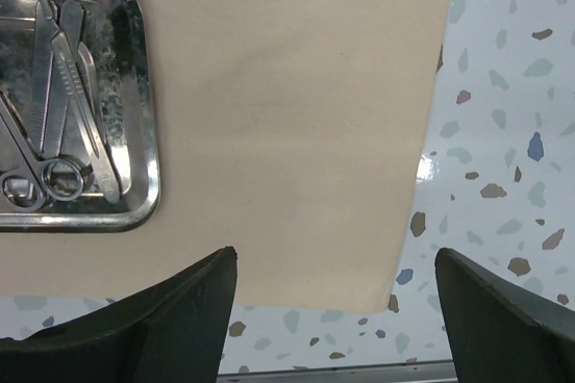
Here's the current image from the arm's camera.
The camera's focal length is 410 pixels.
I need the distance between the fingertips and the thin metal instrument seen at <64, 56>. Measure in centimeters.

about 21.6 cm

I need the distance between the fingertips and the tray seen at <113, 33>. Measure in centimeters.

about 20.2 cm

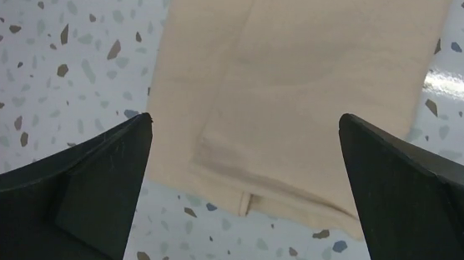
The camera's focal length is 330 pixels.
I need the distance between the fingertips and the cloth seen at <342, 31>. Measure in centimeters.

about 17.4 cm

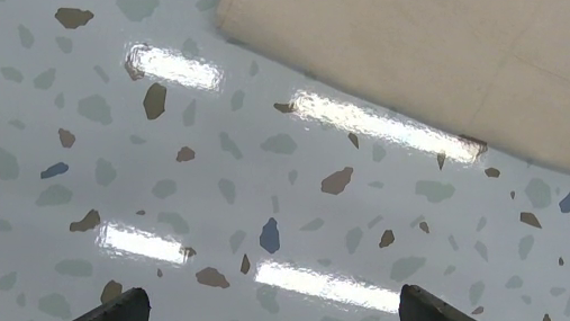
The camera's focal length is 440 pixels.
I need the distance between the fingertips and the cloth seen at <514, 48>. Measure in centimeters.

about 20.4 cm

